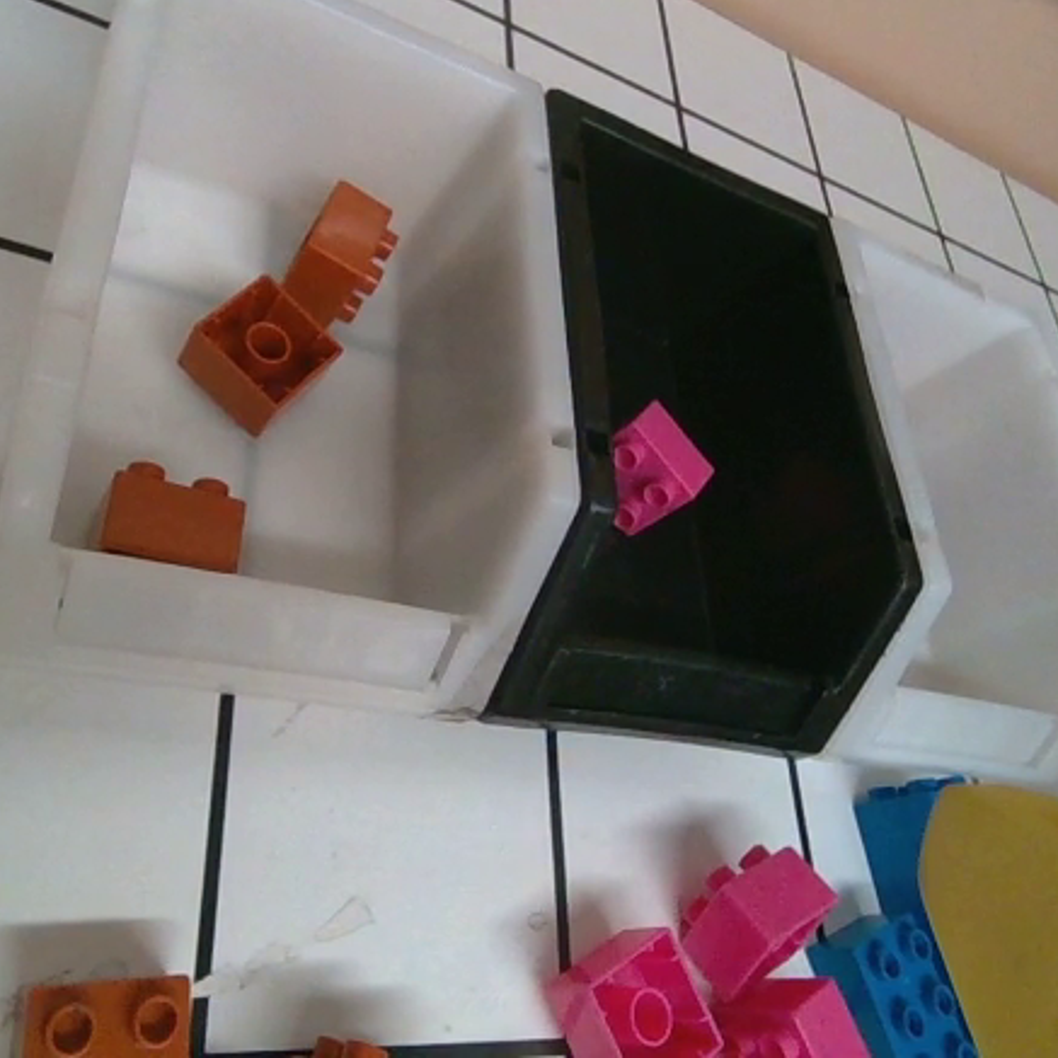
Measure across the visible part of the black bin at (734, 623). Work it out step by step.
Real size ≈ 18.1 cm
Edges: (694, 736), (750, 184)
Size in the image = √((750 - 694)² + (736 - 184)²) = 555 px
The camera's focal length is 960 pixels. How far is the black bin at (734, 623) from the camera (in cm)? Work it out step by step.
Distance from the camera = focal length × real size / size in the image = 960 × 18.1 / 555 = 31.3 cm
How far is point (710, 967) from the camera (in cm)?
26.7
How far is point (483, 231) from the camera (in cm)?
28.2
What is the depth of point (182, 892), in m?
0.221
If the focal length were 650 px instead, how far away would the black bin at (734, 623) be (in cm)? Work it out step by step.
Distance from the camera = focal length × real size / size in the image = 650 × 18.1 / 555 = 21.2 cm
